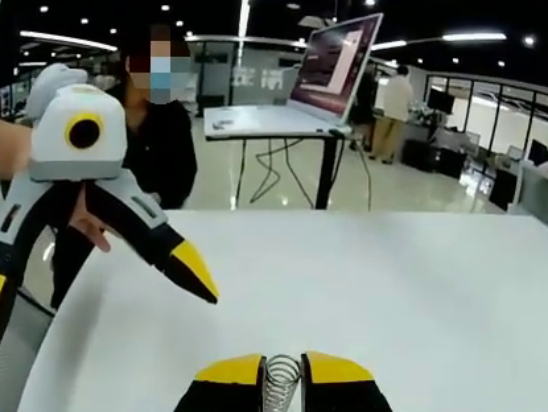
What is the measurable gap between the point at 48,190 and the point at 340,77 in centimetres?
54.4

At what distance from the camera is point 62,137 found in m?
0.141

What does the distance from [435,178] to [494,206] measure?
3.942 feet

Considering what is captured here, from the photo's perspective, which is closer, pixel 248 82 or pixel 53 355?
pixel 53 355

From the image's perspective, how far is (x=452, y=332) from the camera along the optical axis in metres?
0.247

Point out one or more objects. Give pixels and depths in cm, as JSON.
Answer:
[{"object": "small metal spring", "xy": [283, 387], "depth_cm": 10.6}]

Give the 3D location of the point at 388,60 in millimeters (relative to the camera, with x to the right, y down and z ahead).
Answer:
(2552, -3353, 5330)

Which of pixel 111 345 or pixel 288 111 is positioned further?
pixel 288 111

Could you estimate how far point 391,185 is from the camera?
138.67 inches

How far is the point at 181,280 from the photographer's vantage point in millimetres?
185

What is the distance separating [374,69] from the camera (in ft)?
16.519

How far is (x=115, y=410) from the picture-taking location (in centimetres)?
14.5

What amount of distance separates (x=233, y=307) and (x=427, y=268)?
288 millimetres

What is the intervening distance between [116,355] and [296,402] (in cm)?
16.2

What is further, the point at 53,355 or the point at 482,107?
the point at 482,107

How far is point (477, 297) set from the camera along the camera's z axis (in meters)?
0.303

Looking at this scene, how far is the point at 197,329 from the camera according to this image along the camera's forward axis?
0.241 metres

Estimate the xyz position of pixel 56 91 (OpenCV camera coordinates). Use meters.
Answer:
(-0.149, -0.084, 0.138)
